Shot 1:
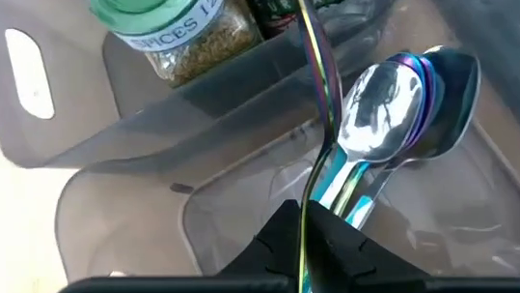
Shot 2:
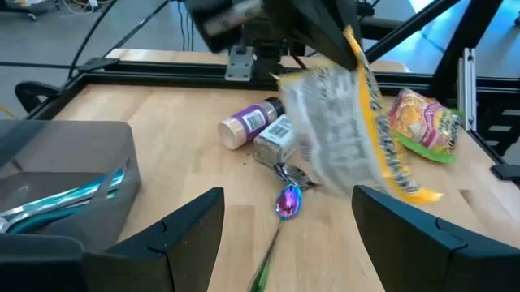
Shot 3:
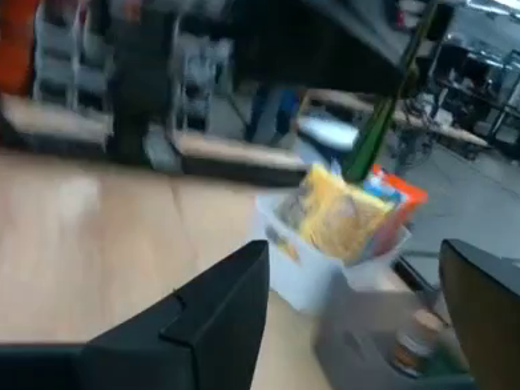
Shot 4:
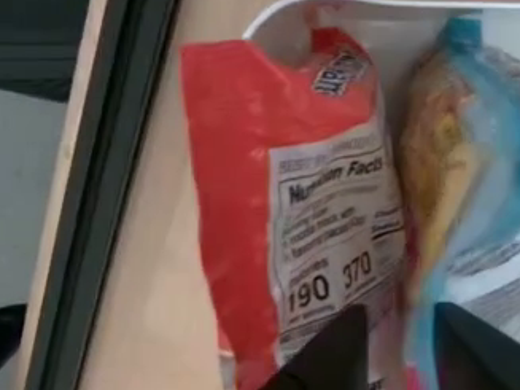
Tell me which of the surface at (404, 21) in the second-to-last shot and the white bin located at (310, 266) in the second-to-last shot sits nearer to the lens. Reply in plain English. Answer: I'd say the surface at (404, 21) in the second-to-last shot.
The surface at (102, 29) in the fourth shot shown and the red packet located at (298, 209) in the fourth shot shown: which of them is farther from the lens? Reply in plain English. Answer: It's the surface at (102, 29) in the fourth shot shown.
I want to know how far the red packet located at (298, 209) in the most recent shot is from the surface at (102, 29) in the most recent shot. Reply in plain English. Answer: 13.9 cm or so.
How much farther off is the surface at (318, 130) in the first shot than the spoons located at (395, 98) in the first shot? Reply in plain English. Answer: Just about 4.9 cm.
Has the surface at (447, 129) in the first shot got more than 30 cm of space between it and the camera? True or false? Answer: false
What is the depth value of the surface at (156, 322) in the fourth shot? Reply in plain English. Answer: Around 25.1 cm.
